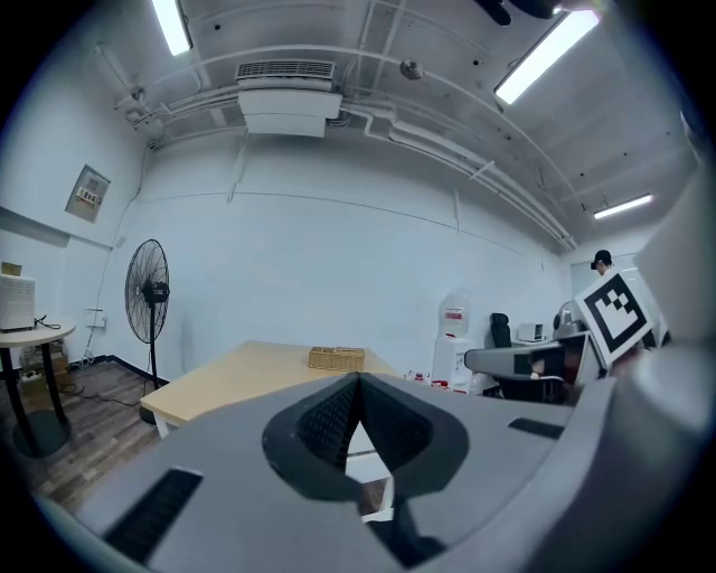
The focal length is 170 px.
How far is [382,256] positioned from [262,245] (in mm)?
1201

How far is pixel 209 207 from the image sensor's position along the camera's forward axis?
1407 millimetres

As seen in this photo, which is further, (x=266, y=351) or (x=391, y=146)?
(x=391, y=146)

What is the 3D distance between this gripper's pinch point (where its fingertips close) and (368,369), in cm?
94.2

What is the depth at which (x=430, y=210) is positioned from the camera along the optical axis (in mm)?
1884

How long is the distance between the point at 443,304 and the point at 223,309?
7.457 ft

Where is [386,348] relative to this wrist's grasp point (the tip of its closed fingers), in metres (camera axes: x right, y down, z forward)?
(0.275, 0.556, 1.516)

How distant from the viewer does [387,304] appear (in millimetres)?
1669

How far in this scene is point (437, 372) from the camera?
5.268ft

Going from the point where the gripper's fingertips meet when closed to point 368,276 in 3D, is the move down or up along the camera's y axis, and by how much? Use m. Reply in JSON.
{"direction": "up", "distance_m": 0.162}

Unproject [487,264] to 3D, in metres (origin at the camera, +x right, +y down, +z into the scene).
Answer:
(1.780, -0.322, 1.994)

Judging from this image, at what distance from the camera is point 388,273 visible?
170.3 cm

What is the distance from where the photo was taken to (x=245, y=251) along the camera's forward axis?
145.8 centimetres

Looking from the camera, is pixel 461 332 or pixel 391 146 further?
pixel 391 146

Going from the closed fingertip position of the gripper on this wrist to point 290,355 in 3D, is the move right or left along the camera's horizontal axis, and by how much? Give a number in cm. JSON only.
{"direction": "left", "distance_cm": 47.3}

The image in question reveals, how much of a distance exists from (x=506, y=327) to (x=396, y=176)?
2.464 m

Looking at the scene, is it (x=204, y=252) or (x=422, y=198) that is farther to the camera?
(x=422, y=198)

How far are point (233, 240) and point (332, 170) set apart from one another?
52.06 inches

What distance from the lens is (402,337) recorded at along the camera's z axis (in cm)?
166.7

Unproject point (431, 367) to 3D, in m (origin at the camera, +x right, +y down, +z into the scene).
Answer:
(0.816, 0.893, 1.702)

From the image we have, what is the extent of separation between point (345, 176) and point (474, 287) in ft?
6.830

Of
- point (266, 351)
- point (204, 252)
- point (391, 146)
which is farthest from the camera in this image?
point (391, 146)

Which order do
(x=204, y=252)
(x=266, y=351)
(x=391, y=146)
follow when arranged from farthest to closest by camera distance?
(x=391, y=146)
(x=204, y=252)
(x=266, y=351)

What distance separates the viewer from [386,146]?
1.864m

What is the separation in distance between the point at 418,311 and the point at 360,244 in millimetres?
931

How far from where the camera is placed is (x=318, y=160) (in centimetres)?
168.1

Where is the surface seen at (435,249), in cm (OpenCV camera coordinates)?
(90.3, -45.5, 184.2)
